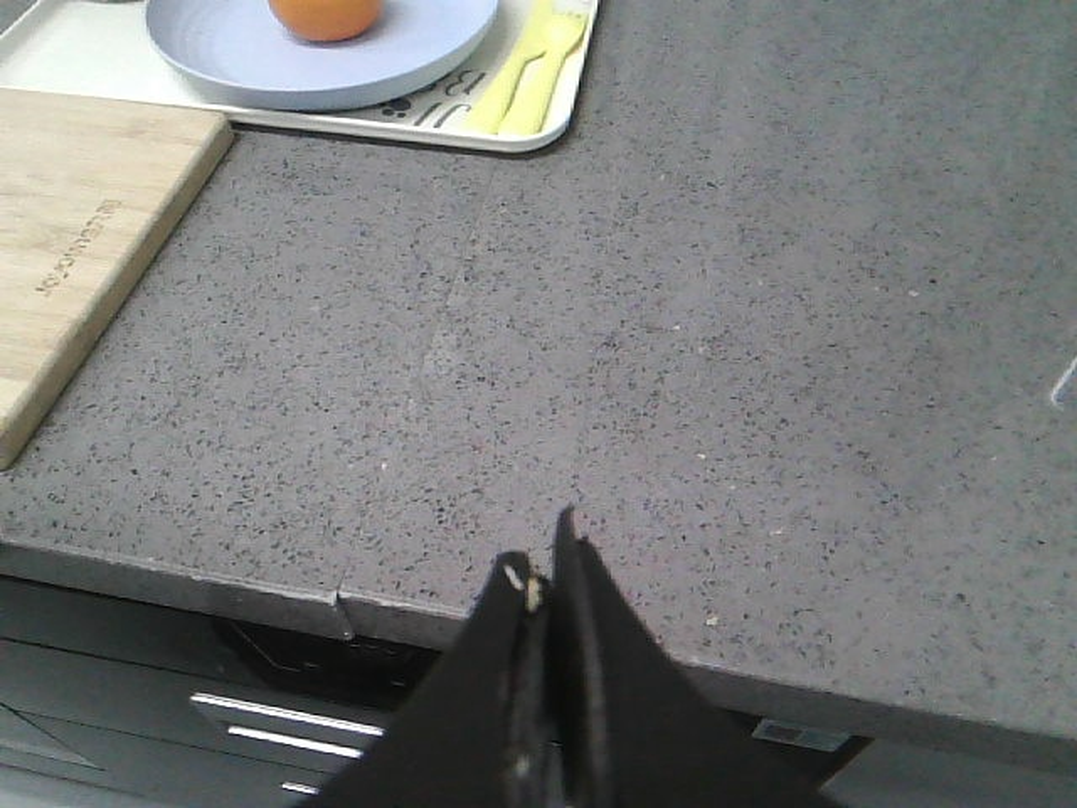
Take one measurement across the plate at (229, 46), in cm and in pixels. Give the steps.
Actual size ≈ 18.7 cm
Opposite edges: (162, 55), (468, 55)
Size in the image = 468 − 162 = 306 px
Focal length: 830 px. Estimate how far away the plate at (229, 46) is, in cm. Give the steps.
Depth = focal length × actual size / size in the image = 830 × 18.7 / 306 = 50.7 cm
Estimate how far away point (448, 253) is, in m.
0.43
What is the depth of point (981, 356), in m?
0.39
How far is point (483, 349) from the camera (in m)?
0.39
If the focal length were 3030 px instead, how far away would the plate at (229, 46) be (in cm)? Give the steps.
Depth = focal length × actual size / size in the image = 3030 × 18.7 / 306 = 185.2 cm
